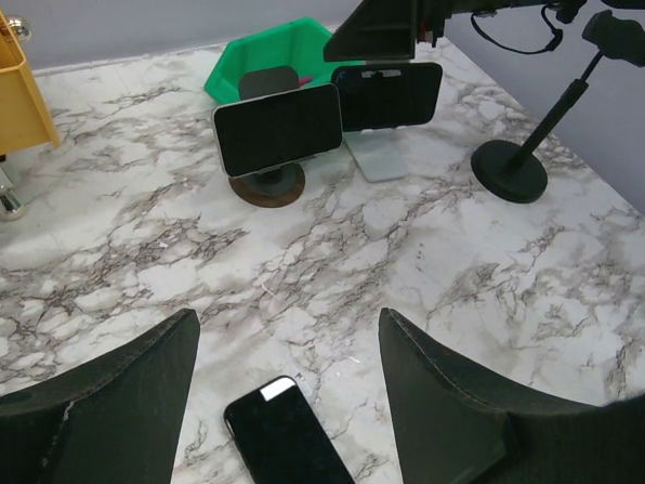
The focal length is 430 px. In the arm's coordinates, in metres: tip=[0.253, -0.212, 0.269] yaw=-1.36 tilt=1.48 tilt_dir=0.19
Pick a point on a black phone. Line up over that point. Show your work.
Black phone: at (266, 132)
Going straight down, the gripper lands at: (242, 454)
Offset right in the image ≈ -0.005 m (measured in the arm's xy plane; from this camera angle, the point appears right of the landing spot)
Offset up in the image ≈ 0.287 m
Image right, in the arm's axes = (cos(yaw), sin(yaw)) = (cos(-1.36), sin(-1.36)) = (0.209, -0.978)
Image up, in the arm's axes = (-sin(yaw), cos(yaw)) = (0.978, 0.209)
Move = offset right × image right + offset up × image up = -0.005 × (0.209, -0.978) + 0.287 × (0.978, 0.209) = (0.280, 0.065) m
New position = tip + move = (0.253, -0.212) + (0.280, 0.065) = (0.533, -0.147) m
Distance to move = √(0.280² + 0.065²) = 0.287 m
Lined up to begin with (within 0.02 m)? 0.287 ≥ 0.02, so no
